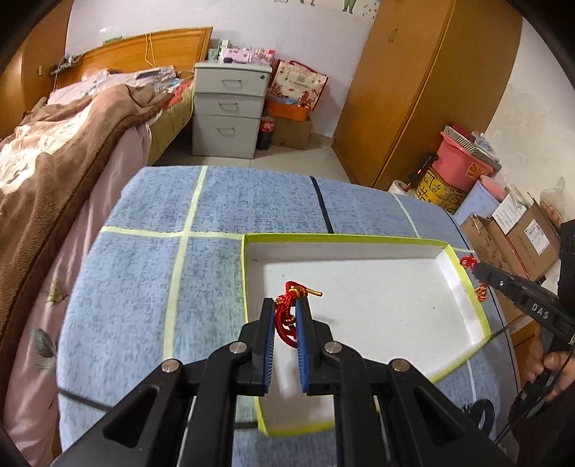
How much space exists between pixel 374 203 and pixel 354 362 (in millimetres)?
288

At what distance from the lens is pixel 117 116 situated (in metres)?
0.402

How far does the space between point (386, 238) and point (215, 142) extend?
121.4cm

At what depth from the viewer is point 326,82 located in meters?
1.142

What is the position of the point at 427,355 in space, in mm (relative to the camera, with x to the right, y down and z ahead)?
(147, 111, 171)

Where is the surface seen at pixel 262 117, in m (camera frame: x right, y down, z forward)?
(-0.135, -0.806, 1.194)

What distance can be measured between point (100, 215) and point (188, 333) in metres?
0.419

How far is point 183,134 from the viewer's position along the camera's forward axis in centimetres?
114.5

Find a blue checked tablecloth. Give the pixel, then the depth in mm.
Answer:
(215,200), 242 mm

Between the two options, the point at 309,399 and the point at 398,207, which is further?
the point at 398,207

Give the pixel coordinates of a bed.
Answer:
(54,151)

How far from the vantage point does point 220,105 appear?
3.160 ft

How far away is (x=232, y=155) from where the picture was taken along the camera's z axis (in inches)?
48.50

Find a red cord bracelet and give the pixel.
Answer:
(293, 290)

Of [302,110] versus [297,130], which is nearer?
[302,110]

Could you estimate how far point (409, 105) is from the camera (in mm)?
719

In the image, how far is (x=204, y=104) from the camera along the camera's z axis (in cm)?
94.1

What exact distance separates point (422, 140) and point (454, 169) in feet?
0.679

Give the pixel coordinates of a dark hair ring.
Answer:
(482, 410)

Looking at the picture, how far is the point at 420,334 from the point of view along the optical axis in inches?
7.32

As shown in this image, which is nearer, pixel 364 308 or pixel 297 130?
pixel 364 308
